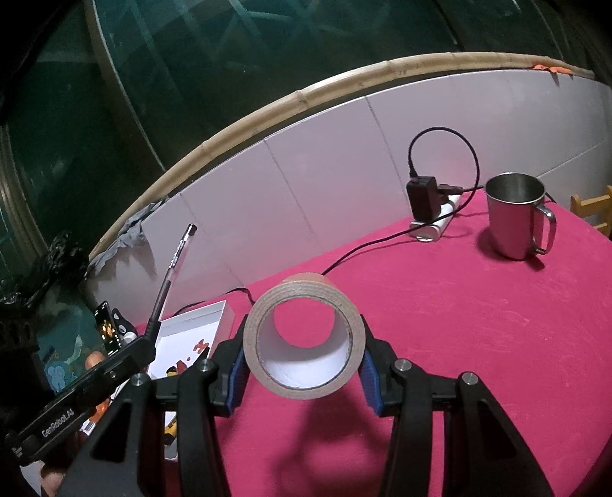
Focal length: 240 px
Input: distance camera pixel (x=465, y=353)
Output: 180 mm
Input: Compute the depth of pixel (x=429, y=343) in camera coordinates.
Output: 214 mm
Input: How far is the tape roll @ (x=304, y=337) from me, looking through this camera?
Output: 314 mm
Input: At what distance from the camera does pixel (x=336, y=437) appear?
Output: 178 mm
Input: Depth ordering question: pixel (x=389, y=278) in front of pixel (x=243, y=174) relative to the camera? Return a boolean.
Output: true
